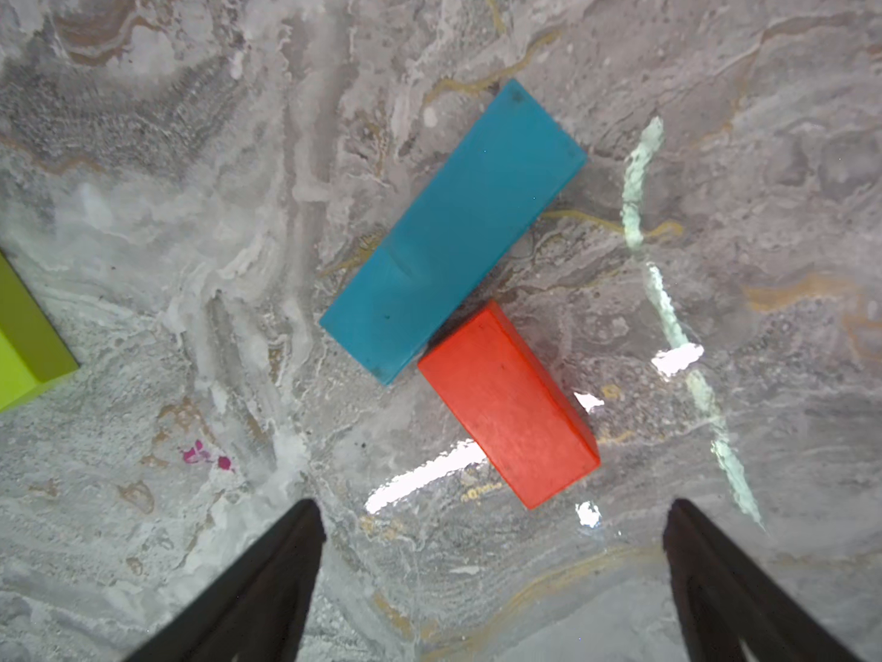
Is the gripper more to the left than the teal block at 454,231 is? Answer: No.
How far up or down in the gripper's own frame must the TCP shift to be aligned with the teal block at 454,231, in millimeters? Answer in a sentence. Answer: The up/down offset of the teal block at 454,231 from the tool axis, in the gripper's own frame, is 50 mm up.
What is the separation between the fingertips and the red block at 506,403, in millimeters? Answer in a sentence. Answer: The distance separating the red block at 506,403 from the fingertips is 38 mm.
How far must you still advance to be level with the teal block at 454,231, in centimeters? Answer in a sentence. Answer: Ignoring sideways offset, the teal block at 454,231 is ahead of the fingertips along the gripper's axis by 5.0 cm.
